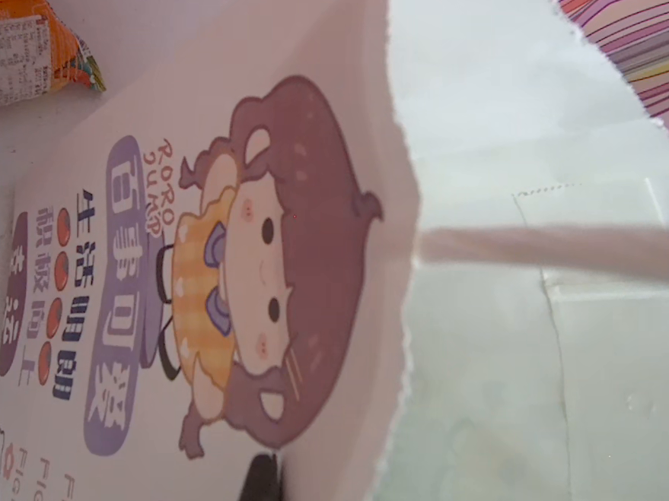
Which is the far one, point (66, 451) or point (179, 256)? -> The more distant is point (66, 451).
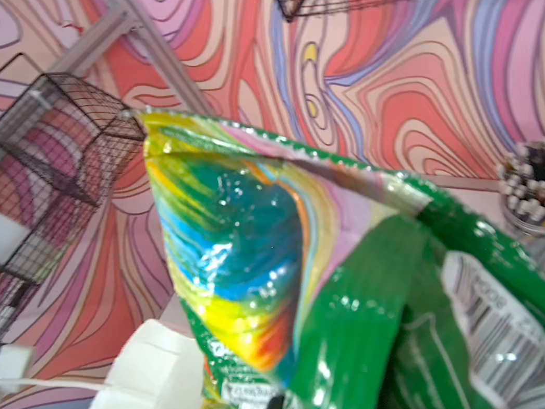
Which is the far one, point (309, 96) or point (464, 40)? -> The more distant is point (309, 96).
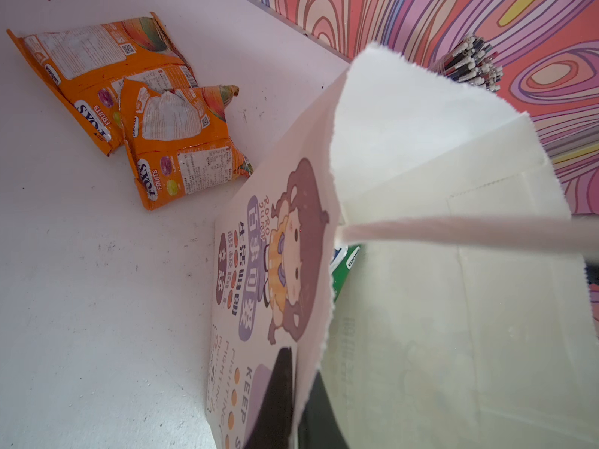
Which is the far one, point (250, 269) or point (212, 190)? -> The more distant is point (212, 190).
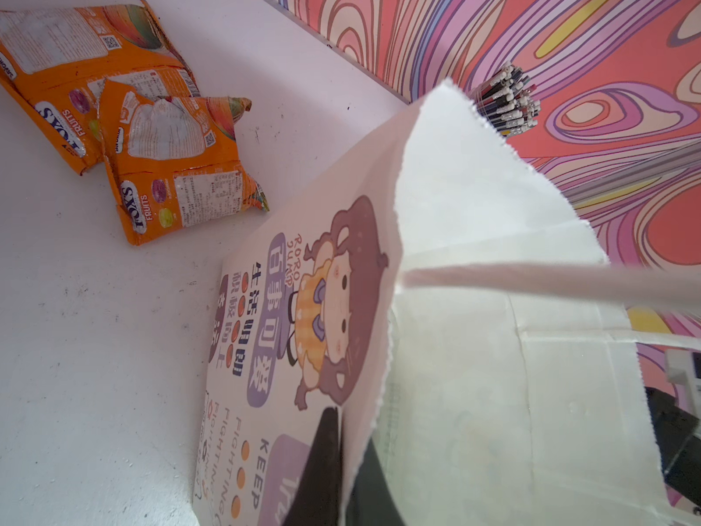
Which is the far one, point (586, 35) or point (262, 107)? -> The more distant is point (586, 35).
